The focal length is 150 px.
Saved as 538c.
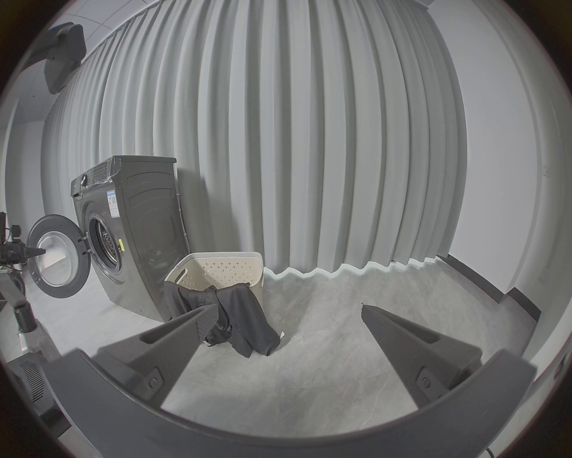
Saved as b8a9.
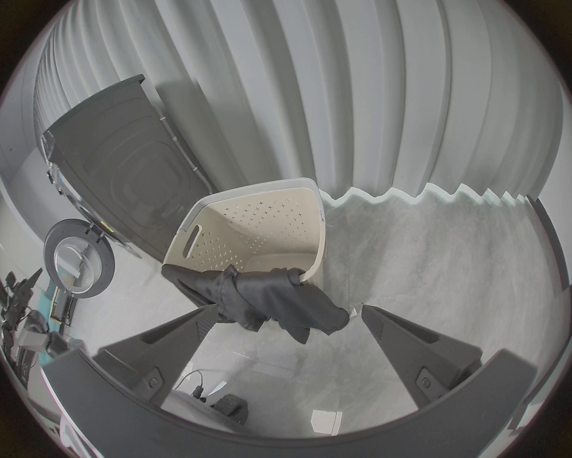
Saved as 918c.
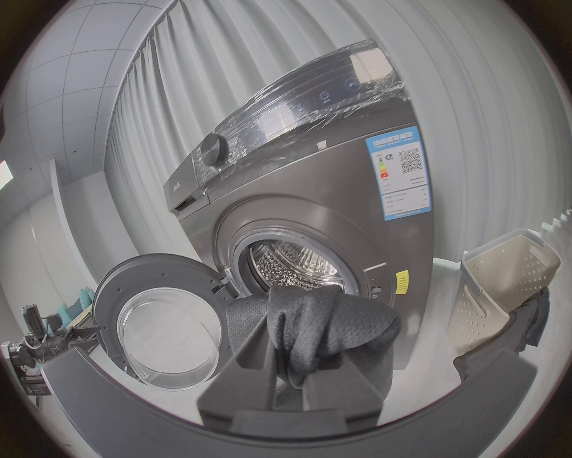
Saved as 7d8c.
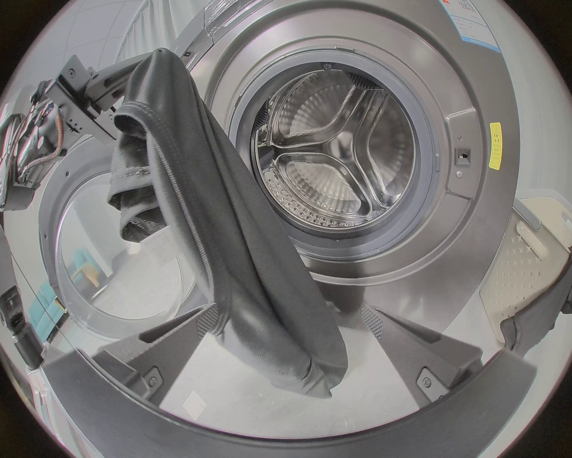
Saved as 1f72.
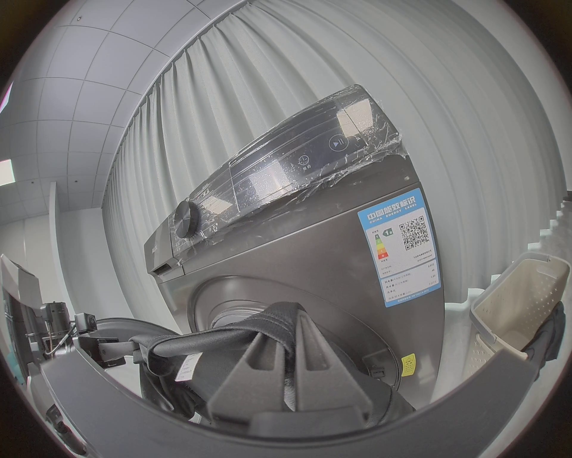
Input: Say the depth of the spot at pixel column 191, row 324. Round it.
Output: ~32 cm.
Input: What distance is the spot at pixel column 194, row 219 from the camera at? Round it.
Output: ~21 cm.
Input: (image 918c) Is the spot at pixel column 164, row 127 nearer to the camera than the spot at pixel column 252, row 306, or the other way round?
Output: The spot at pixel column 252, row 306.
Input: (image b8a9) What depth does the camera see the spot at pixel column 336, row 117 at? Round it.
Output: ~47 cm.
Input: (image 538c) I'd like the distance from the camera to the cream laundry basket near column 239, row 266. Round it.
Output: ~74 cm.
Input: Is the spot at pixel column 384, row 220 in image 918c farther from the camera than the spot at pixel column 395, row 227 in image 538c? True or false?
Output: False.
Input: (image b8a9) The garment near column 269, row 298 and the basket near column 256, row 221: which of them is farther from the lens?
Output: The basket.
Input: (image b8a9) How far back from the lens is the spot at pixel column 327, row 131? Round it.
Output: ~52 cm.
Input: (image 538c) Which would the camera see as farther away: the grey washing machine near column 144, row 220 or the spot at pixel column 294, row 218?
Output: The spot at pixel column 294, row 218.
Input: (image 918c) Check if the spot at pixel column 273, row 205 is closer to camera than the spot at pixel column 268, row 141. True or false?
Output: False.
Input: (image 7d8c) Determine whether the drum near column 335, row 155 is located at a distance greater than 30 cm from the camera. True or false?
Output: True.
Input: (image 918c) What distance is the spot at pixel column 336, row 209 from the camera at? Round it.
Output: ~22 cm.
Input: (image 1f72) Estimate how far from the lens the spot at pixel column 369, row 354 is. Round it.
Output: ~17 cm.
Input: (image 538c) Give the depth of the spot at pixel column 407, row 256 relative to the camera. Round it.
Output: ~108 cm.
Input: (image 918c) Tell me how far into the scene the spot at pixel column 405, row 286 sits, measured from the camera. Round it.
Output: ~22 cm.
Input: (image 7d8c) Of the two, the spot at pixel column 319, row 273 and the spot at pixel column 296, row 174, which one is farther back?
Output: The spot at pixel column 296, row 174.
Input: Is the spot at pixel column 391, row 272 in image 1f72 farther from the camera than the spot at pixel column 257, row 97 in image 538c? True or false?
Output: False.
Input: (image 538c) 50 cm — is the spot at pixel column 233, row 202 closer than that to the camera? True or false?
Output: False.
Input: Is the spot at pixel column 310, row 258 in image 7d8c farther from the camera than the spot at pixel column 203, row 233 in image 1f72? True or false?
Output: True.
